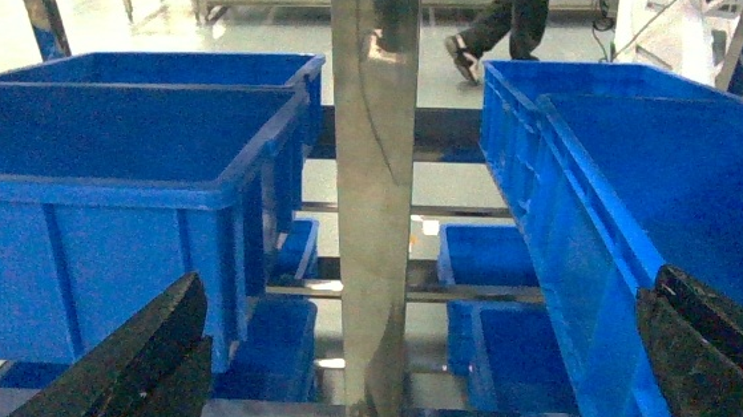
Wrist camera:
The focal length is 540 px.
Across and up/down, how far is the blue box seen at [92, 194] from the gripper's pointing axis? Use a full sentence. Aligning the claw with the blue box seen at [92, 194] in the gripper's frame takes 21.1 cm to the left and 14.3 cm down.
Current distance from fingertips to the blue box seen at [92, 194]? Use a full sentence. The gap between the jaw tips and the blue box seen at [92, 194] is about 34.9 cm.
